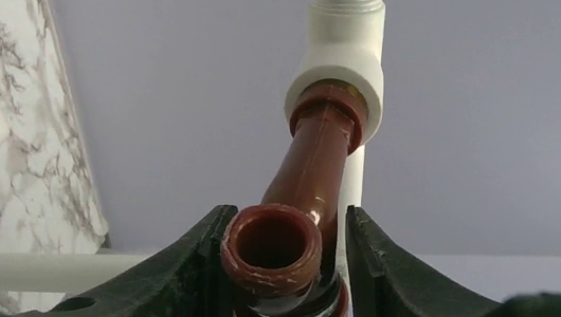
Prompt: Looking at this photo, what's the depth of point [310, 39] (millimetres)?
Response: The camera is 191 mm from point [310, 39].

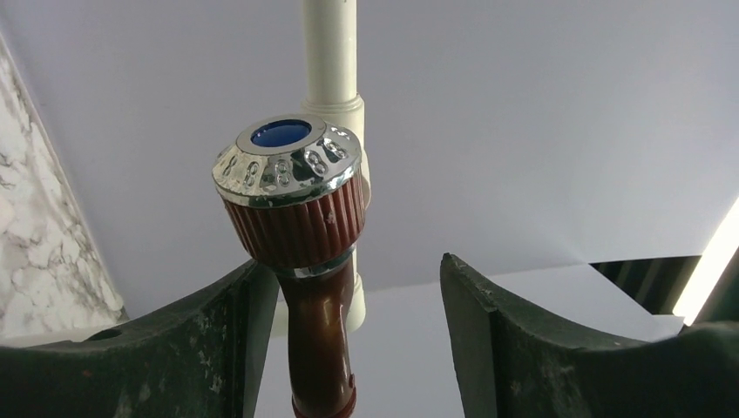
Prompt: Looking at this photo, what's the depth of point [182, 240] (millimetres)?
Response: The camera is 645 mm from point [182, 240].

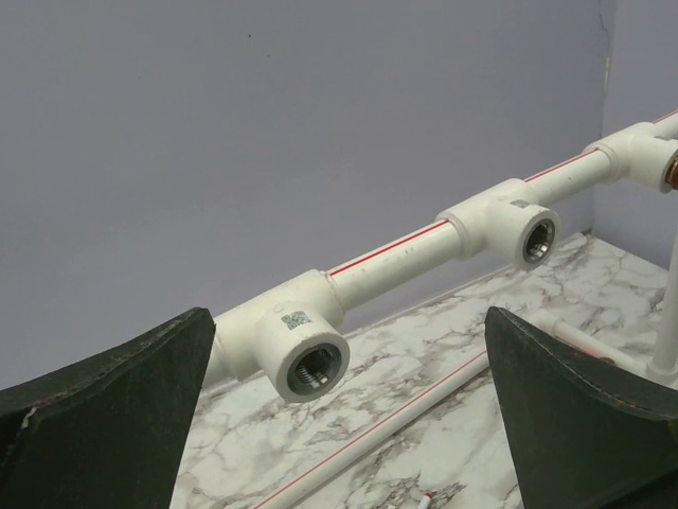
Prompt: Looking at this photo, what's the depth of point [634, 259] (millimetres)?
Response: The camera is 831 mm from point [634, 259].

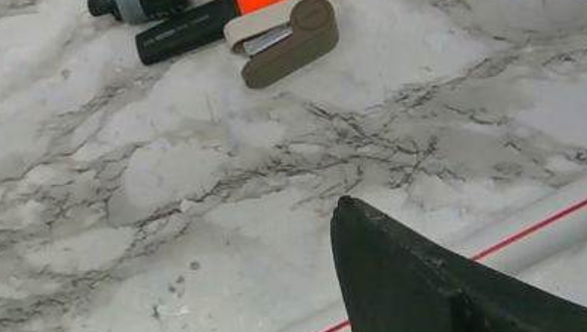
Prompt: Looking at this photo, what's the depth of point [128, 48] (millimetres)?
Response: The camera is 430 mm from point [128, 48].

